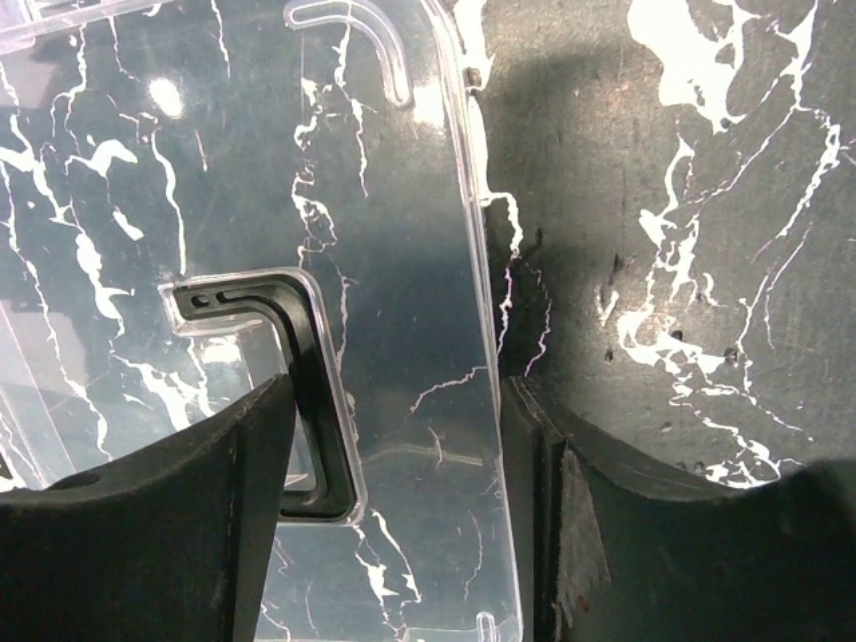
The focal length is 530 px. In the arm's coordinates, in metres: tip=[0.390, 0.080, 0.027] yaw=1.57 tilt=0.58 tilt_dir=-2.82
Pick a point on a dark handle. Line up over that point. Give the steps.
Dark handle: pixel (277, 297)
Spot straight below the gripper: (411, 364)
Error right in the image ≈ -0.040 m
Error up in the image ≈ 0.020 m
Image right, in the arm's axes = (cos(yaw), sin(yaw)) = (cos(1.57), sin(1.57)) = (0.001, 1.000)
Image up, in the arm's axes = (-sin(yaw), cos(yaw)) = (-1.000, 0.001)
Move = error right × image right + error up × image up = -0.040 × (0.001, 1.000) + 0.020 × (-1.000, 0.001) = (-0.020, -0.040) m
New position = tip + move = (0.390, 0.080) + (-0.020, -0.040) = (0.370, 0.040) m
Length of the move = √((-0.020)² + (-0.040)²) = 0.045 m
Lined up already (within 0.02 m)? 0.045 ≥ 0.02, so no
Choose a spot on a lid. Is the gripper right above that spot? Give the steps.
Lid: pixel (191, 141)
Spot straight below the gripper: (411, 364)
Error right in the image ≈ -0.063 m
Error up in the image ≈ 0.065 m
Image right, in the arm's axes = (cos(yaw), sin(yaw)) = (cos(1.57), sin(1.57)) = (0.001, 1.000)
Image up, in the arm's axes = (-sin(yaw), cos(yaw)) = (-1.000, 0.001)
Move = error right × image right + error up × image up = -0.063 × (0.001, 1.000) + 0.065 × (-1.000, 0.001) = (-0.065, -0.063) m
New position = tip + move = (0.390, 0.080) + (-0.065, -0.063) = (0.325, 0.017) m
Length of the move = √((-0.065)² + (-0.063)²) = 0.091 m
Lined up (within 0.02 m)? 0.091 ≥ 0.02, so no
